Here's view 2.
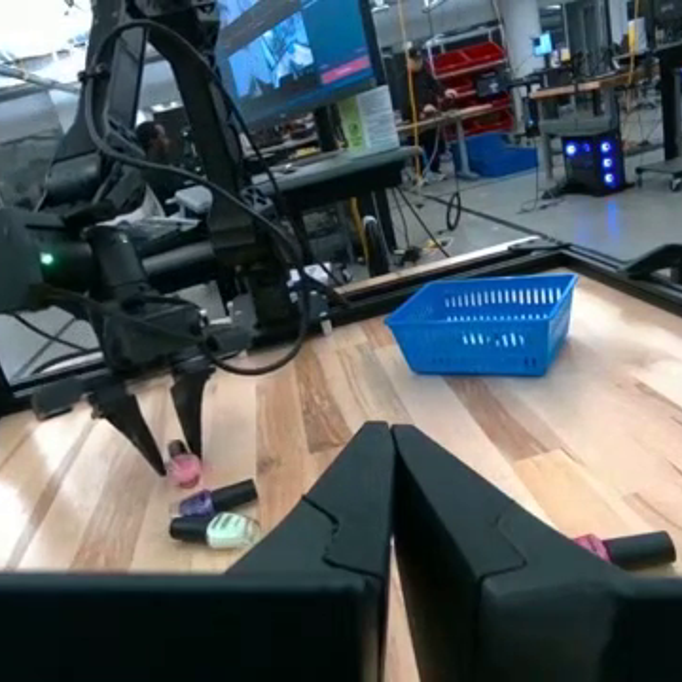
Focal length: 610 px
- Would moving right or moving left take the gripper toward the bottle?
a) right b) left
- b)
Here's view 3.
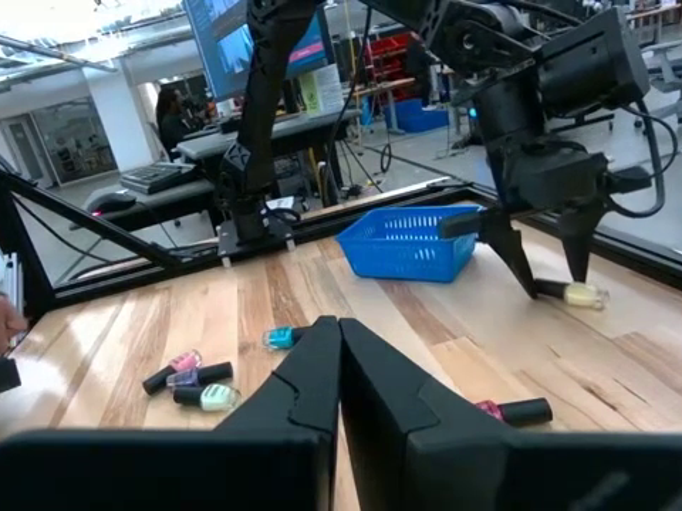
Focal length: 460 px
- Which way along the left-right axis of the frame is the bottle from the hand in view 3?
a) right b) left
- a)
